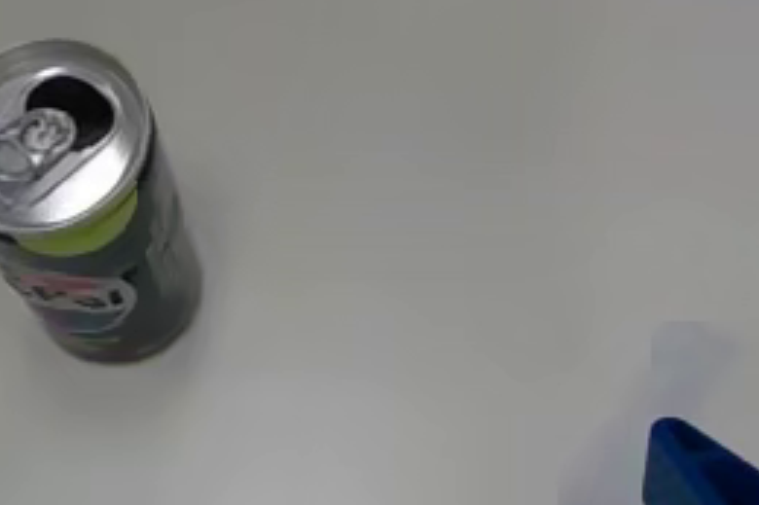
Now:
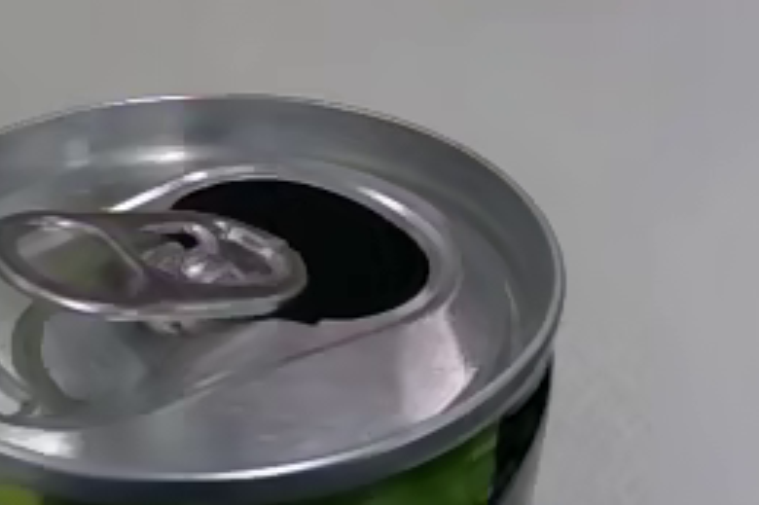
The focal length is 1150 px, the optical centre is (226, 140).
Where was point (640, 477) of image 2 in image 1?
[526, 57]
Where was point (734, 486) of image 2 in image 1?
[600, 54]
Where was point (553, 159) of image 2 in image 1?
out of view
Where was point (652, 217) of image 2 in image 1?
out of view
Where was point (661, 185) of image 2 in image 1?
out of view
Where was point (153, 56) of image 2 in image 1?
out of view
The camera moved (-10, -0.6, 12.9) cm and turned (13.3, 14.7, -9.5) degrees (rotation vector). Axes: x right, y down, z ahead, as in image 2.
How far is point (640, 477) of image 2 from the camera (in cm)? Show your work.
Same point in image 1: (526, 57)
Lens distortion: small
With the camera's turn undone = (526, 57) rotated by (-13.3, -14.7, 9.5) degrees = (214, 350)
Shift in x = 214 - 640 = -426 px
Pixels from centre = 214 - 226 = -12 px
Depth = (focal length * move right - pixels from centre * move ahead) / shift = (1150 * (-10) - (-12) * 12.9) / (-426) = (-11500 - (-154.8)) / (-426) = -11345.2 / (-426) = 26.6 cm
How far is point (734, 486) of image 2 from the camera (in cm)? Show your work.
Same point in image 1: (600, 54)
Lens distortion: small
With the camera's turn undone = (600, 54) rotated by (-13.3, -14.7, 9.5) degrees = (282, 358)
Shift in x = 282 - 734 = -452 px
Pixels from centre = 282 - 226 = 56 px
Depth = (focal length * move right - pixels from centre * move ahead) / shift = (1150 * (-10) - 56 * 12.9) / (-452) = (-11500 - 722.4) / (-452) = -12222.4 / (-452) = 27.0 cm
